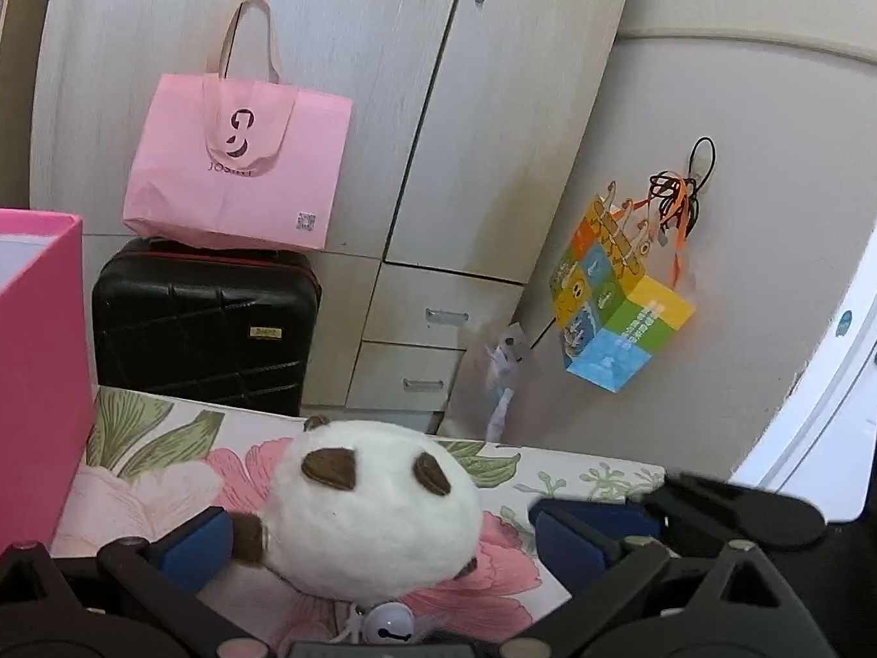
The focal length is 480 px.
To fit around the white panda plush, the fingers should spread 7.7 cm.
Relative to the camera, the white panda plush sits at a depth of 15.2 cm.
